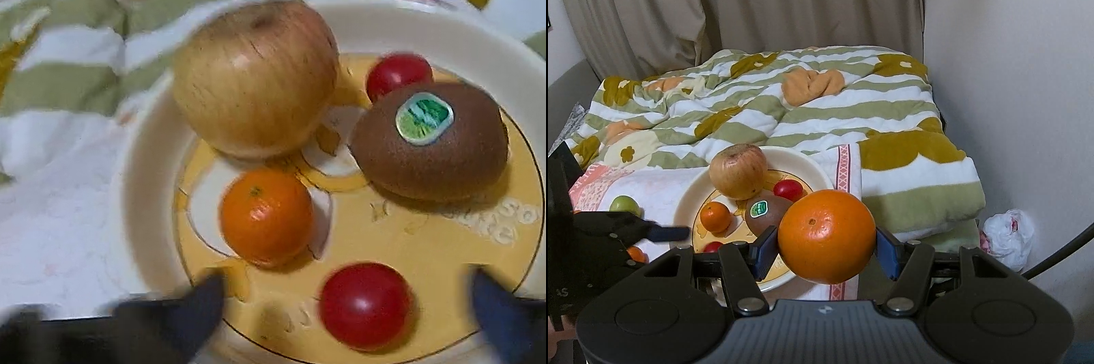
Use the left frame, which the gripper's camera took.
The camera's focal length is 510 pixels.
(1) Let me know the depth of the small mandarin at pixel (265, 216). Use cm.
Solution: Close to 18.4 centimeters.
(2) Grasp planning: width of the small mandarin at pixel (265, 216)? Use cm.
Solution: Roughly 3.7 centimeters.
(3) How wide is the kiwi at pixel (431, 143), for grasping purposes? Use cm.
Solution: Best guess: 6.3 centimeters.
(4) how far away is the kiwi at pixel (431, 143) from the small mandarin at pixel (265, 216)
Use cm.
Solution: Around 6.6 centimeters, point to point.
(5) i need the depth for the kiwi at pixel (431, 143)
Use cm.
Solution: I'd say 18.7 centimeters.
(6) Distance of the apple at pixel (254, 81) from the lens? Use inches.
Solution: Maybe 7.5 inches.
